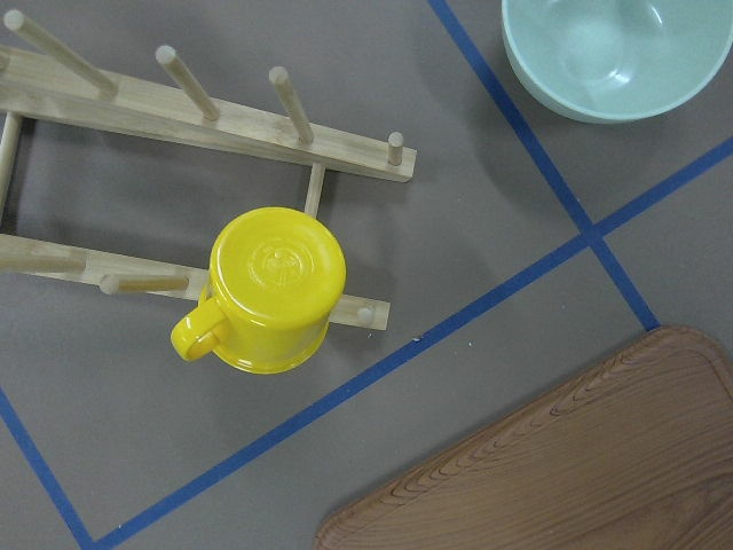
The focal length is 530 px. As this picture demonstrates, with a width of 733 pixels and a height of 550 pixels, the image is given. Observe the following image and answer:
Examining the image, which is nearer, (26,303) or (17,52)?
(17,52)

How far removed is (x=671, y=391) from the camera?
33.9cm

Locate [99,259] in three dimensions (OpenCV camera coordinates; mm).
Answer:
(-153, -10, 303)

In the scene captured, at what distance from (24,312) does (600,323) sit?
0.39 metres

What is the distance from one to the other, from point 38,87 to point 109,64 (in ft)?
0.29

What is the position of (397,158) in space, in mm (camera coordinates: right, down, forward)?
(19, -73, 328)

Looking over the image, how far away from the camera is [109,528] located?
0.36 metres

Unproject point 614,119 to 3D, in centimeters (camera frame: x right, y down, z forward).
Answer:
(14.0, -8.9, 30.1)

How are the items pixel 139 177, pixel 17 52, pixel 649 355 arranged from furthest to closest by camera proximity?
pixel 139 177 > pixel 649 355 > pixel 17 52

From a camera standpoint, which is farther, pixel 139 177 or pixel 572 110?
pixel 139 177

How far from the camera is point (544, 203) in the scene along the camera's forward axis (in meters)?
0.36

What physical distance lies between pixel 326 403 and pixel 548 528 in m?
0.16

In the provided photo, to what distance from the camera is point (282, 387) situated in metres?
0.36

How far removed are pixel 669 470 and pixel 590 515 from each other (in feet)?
0.19

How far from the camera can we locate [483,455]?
34.1 centimetres

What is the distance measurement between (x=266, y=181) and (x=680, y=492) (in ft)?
1.10

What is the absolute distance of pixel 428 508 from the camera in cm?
34.1

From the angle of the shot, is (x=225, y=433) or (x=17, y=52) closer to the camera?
(x=17, y=52)

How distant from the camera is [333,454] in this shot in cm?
35.8

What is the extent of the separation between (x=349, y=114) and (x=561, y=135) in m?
0.14

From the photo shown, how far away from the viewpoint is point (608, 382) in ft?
1.12

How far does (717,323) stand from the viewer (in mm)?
354

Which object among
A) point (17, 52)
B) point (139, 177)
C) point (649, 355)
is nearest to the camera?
point (17, 52)
